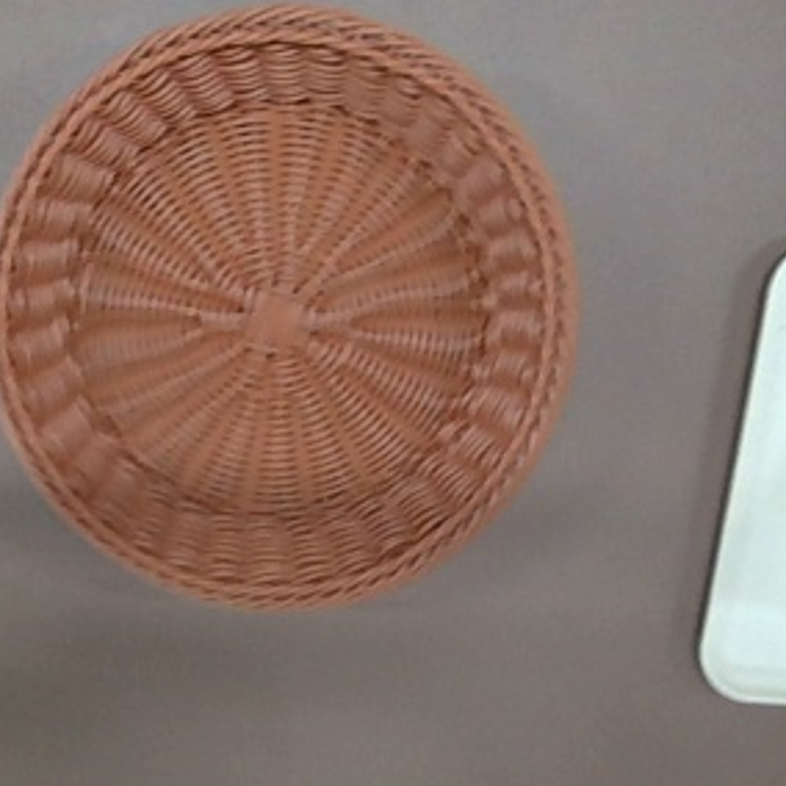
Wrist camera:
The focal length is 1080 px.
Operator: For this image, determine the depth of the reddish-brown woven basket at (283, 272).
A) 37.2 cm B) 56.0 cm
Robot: B) 56.0 cm
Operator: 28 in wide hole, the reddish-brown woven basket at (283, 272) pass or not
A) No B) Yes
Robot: B) Yes
